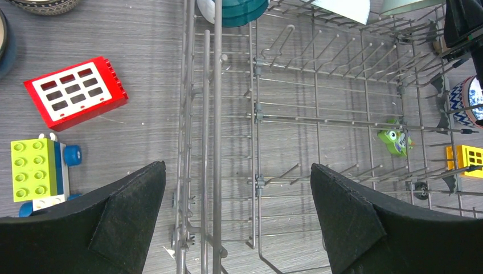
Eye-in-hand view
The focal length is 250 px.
Determine the left-right offset of the red block from the fingertips. Give it in millimeters. 206 mm left
Can you tell how far the red block is from the camera (millimeters)? approx. 314 mm
